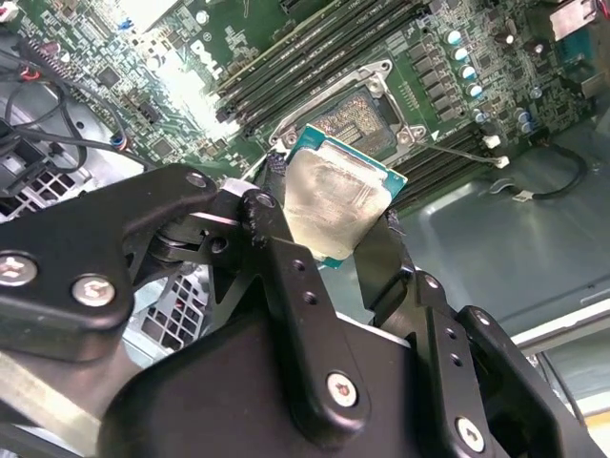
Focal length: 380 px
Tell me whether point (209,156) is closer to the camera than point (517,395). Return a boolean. false
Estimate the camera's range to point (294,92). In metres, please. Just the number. 0.264
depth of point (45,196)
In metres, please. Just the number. 0.279
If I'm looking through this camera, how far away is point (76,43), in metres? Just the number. 0.247
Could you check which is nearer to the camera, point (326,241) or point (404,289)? point (404,289)
